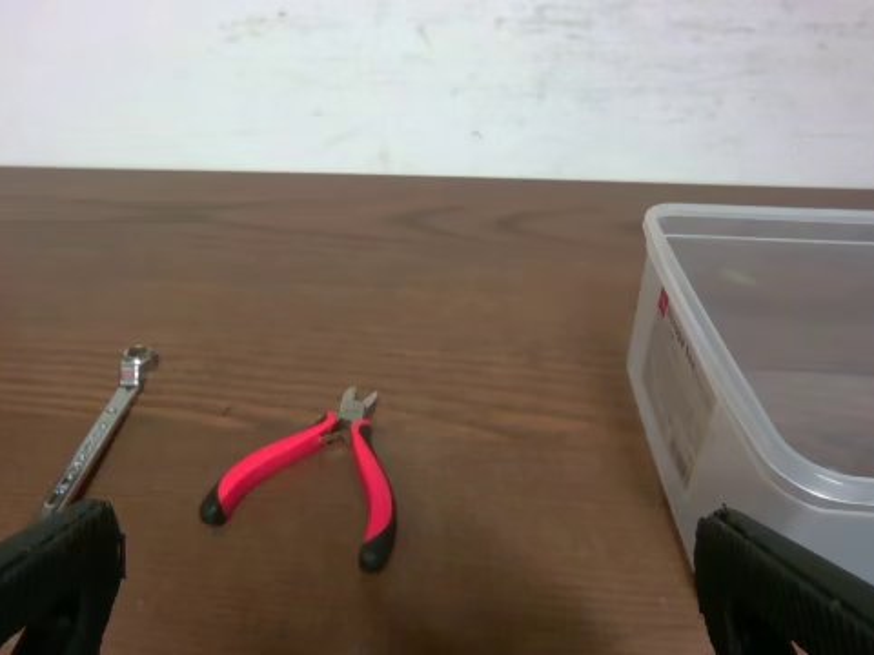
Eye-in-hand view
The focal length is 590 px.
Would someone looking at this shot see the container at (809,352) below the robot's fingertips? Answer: No.
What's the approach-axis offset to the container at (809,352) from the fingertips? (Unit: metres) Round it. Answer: 0.23 m.
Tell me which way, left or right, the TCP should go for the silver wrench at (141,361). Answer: Left.
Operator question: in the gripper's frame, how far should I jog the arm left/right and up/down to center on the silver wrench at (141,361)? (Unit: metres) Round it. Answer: 0.16 m to the left, 0.10 m down.
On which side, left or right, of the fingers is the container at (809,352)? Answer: Right.
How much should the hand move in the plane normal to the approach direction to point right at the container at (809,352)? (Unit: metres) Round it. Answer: 0.24 m to the right, 0.09 m down.
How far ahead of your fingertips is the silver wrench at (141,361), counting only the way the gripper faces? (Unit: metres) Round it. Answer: 0.23 m.
